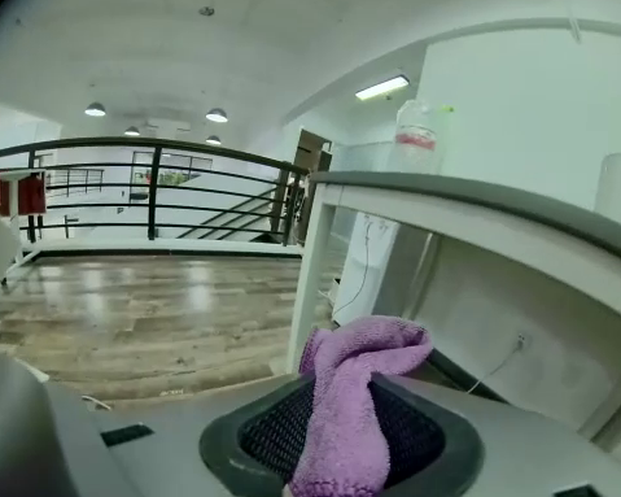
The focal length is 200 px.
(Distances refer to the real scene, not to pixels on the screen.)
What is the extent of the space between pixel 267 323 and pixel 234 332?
20.0 cm

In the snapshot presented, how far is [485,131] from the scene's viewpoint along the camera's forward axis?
28.01 inches

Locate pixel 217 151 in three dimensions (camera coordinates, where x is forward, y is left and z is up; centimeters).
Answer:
(179.4, 90.5, 94.2)

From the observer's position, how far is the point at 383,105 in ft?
11.146

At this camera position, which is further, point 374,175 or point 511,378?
point 511,378

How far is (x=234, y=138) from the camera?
13.636 ft

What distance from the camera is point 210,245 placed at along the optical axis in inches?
79.99

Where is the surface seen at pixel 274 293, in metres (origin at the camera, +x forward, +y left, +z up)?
(1.428, 0.273, -0.330)

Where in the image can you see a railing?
(157, 190)

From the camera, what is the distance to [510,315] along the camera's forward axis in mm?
556

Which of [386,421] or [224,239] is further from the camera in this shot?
[224,239]

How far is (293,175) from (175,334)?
1.968 metres

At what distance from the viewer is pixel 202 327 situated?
3.035 ft

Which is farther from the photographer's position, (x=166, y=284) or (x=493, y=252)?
(x=166, y=284)

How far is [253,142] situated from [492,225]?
487.6cm

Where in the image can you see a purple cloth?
[353,391]

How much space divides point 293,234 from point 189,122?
386.3 centimetres

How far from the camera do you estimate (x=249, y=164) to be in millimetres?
2151

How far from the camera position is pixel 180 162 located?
1.831 metres
